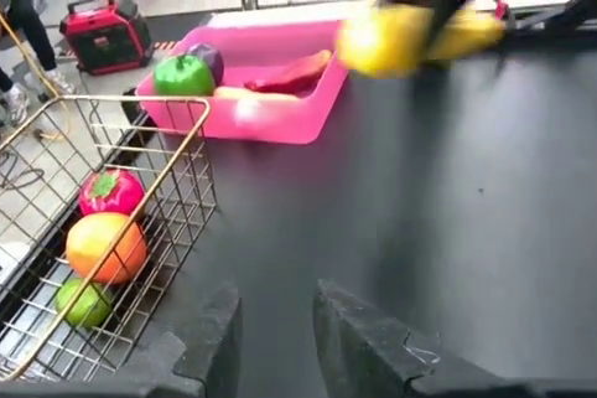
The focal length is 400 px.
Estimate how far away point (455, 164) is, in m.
0.404
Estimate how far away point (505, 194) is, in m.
0.366
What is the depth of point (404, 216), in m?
0.380
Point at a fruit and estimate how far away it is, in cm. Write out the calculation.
Pixel: (93, 234)
Edges: (106, 212), (106, 283)
Span in the image = 283 - 212 = 71 px
Real span: about 6.8 cm
Depth = focal length * real span / span in the image = 400 * 6.8 / 71 = 38.3 cm
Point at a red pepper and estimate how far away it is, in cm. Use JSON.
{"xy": [296, 78], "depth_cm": 52.3}
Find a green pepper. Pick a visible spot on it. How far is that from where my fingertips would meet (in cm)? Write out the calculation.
Where the fingertips would meet: at (278, 297), depth: about 11.0 cm
Green pepper: at (181, 75), depth: about 52.3 cm
Forward = object depth - fingertip depth = 52.3 - 11.0 = 41.3 cm
Right of the fingertips: about -8.8 cm
Down from the fingertips: about -21.8 cm
Total distance = sqrt(forward^2 + right^2 + down^2) = sqrt(41.3^2 + (-8.8)^2 + (-21.8)^2) = 47.5 cm
